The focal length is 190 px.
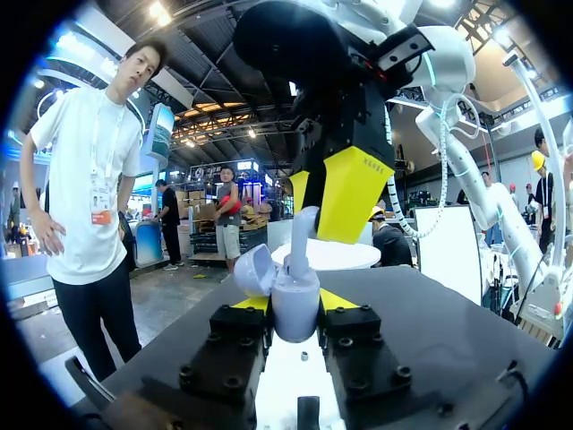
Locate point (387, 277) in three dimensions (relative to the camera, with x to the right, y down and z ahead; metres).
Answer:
(0.302, 0.190, 0.545)

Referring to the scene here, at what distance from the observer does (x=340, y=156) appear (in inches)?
2.72

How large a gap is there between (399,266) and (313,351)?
1.835 ft

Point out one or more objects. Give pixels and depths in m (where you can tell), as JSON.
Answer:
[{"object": "pale earbud", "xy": [303, 235], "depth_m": 0.084}, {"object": "lavender earbud case", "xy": [295, 309]}]

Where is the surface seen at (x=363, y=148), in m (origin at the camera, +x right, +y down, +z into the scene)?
(0.026, -0.027, 0.064)

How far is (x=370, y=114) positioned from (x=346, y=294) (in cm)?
46.8

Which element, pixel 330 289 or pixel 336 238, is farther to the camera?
pixel 330 289

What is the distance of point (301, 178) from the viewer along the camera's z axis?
10.3 centimetres

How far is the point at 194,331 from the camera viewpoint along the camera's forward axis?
0.265 m

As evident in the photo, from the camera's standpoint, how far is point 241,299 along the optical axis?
1.400ft

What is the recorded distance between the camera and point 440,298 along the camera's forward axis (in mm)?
334

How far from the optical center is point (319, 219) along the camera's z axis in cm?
7.9

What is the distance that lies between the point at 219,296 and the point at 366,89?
0.508 meters

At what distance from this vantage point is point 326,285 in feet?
1.735

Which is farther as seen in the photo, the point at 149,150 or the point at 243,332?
the point at 149,150

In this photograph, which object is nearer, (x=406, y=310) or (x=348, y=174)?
(x=348, y=174)

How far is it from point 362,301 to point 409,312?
0.404 feet

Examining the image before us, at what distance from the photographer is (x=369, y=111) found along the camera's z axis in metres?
0.067
